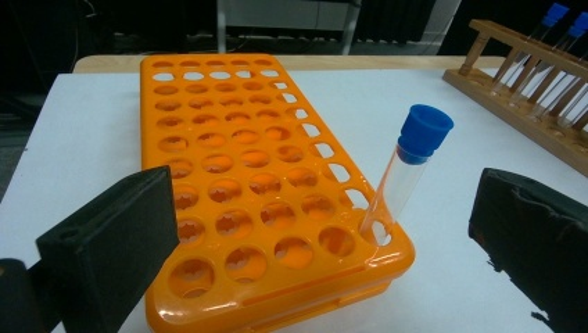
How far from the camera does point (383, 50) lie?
2.359 meters

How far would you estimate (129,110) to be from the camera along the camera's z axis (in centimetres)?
28.4

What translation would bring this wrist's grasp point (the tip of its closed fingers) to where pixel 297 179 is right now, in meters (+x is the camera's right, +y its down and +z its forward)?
(-0.008, 0.000, 0.064)

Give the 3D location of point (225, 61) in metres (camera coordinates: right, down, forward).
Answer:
(-0.064, -0.099, 0.281)

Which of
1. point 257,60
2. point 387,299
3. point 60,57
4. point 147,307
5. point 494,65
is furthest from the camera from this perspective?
point 60,57

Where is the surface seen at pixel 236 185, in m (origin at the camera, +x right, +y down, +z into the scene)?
(-0.032, 0.010, 0.167)

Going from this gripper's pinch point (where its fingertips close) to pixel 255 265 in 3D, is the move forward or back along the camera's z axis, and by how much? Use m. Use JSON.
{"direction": "forward", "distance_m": 0.022}

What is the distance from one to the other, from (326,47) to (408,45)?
823mm

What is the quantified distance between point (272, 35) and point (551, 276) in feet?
7.625

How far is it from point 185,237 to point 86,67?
1.136ft

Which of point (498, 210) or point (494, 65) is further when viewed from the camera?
point (494, 65)

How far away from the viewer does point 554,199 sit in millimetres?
68

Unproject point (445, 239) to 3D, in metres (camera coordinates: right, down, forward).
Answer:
(0.112, 0.053, 0.221)

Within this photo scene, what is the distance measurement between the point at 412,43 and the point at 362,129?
2.654 meters

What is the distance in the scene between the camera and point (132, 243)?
0.221 ft

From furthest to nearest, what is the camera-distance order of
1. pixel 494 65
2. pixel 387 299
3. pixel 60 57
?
pixel 60 57
pixel 494 65
pixel 387 299

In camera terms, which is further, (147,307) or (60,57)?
(60,57)

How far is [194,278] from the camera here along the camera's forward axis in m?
0.128

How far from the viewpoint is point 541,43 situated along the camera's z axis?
13.82 inches

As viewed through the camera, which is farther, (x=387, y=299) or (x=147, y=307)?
(x=387, y=299)

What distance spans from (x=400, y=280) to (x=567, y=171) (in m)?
0.262

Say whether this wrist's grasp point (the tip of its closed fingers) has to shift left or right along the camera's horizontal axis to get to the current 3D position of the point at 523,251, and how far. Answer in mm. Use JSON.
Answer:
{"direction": "right", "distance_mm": 45}

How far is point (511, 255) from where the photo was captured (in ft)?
0.242

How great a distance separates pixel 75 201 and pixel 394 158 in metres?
0.203

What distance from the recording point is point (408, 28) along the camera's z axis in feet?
8.064

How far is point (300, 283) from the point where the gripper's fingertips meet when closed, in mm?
46

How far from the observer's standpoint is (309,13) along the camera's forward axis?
5.620ft
